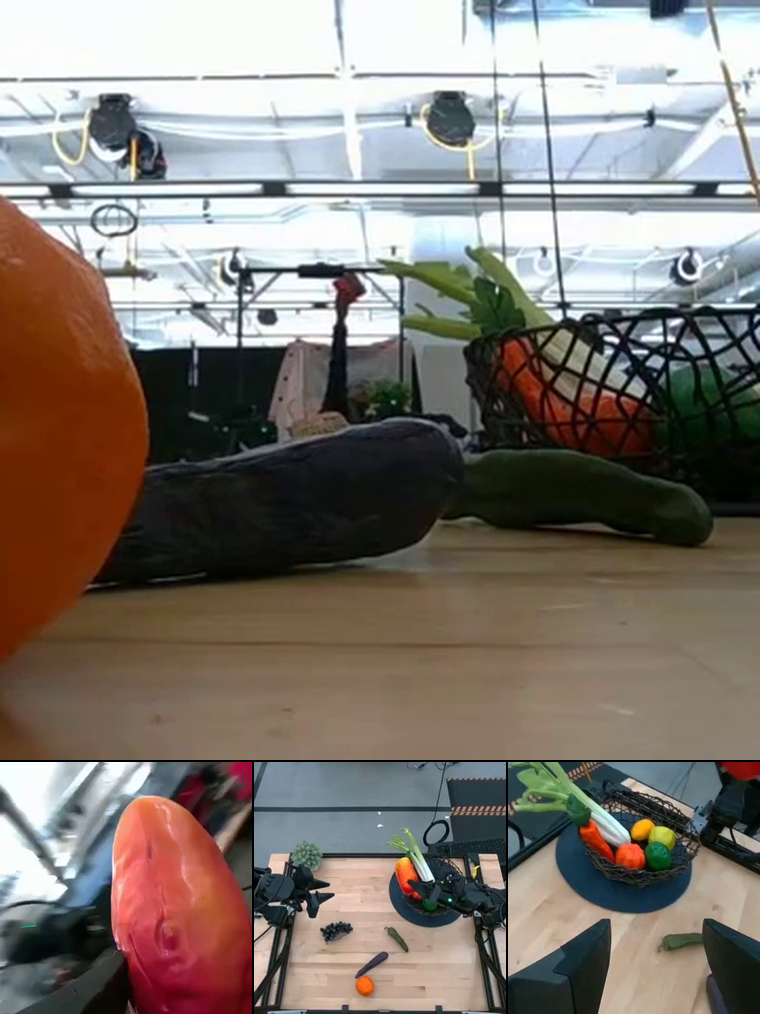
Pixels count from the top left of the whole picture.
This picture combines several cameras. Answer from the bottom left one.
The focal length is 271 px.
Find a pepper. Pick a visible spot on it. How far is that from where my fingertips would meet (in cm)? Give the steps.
Where the fingertips would meet: at (193, 959), depth ≈ 10.9 cm
Pepper: at (187, 930), depth ≈ 8.6 cm
Ahead = object depth - fingertip depth = 8.6 - 10.9 = -2.3 cm
Right of the fingertips ≈ -0.4 cm
Down from the fingertips ≈ -1.3 cm
Total distance = sqrt(ahead^2 + right^2 + down^2) = sqrt((-2.3)^2 + (-0.4)^2 + (-1.3)^2) = 2.7 cm
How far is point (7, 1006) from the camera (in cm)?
479.1
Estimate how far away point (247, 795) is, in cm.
272.0
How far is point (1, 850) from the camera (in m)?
3.410
